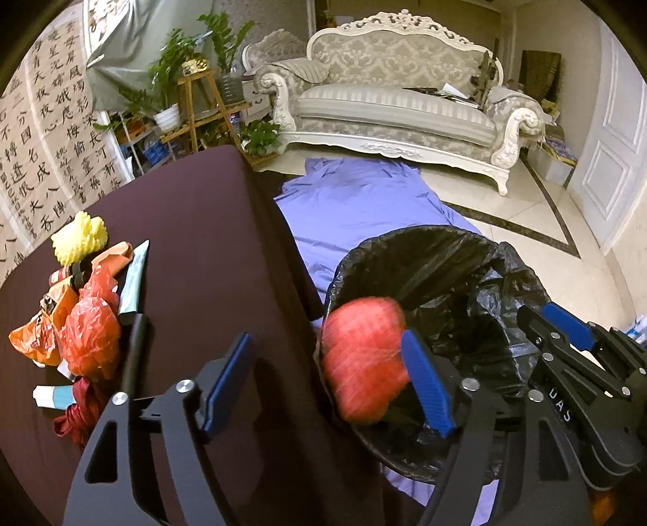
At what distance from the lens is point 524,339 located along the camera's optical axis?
0.209 metres

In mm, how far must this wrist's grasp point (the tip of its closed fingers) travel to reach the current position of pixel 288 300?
46

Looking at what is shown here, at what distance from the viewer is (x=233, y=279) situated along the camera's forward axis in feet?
0.515

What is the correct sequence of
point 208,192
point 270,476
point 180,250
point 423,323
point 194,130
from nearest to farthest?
point 270,476 → point 180,250 → point 208,192 → point 423,323 → point 194,130

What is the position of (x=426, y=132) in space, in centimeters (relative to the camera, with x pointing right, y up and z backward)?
(58.2, 82.4, -121.2)

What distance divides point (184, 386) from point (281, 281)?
10.9 centimetres

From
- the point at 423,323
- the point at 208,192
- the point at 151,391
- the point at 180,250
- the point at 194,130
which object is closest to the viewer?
the point at 151,391

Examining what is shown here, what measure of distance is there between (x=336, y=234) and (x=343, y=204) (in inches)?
8.46

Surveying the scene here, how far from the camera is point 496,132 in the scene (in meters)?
1.018

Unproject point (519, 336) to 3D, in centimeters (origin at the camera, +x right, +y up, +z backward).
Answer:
(22.1, -7.3, -21.5)

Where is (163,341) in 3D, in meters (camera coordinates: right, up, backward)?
(-0.103, -0.043, -0.128)

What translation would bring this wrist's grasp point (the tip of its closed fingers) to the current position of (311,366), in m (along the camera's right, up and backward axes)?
(-0.008, -0.018, -0.002)

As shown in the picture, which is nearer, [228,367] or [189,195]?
[228,367]

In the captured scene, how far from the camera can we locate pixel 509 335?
225mm

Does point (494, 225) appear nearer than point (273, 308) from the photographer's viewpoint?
No

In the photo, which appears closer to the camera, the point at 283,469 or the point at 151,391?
the point at 283,469

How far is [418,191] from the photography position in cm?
125.6

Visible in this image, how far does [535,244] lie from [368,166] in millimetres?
1107

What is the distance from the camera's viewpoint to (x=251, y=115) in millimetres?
2106

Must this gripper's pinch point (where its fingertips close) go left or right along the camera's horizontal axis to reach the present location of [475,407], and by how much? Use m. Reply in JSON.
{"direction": "right", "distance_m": 0.045}

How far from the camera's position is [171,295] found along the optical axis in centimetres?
15.1

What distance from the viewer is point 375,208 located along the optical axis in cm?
117.2

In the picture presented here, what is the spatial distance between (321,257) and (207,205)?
2.567 ft

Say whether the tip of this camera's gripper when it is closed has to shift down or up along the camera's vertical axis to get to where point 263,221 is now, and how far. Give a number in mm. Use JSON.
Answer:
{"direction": "up", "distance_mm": 81}

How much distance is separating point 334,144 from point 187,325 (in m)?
1.598

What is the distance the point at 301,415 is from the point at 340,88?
1.660 m

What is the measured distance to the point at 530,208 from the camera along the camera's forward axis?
3.962 ft
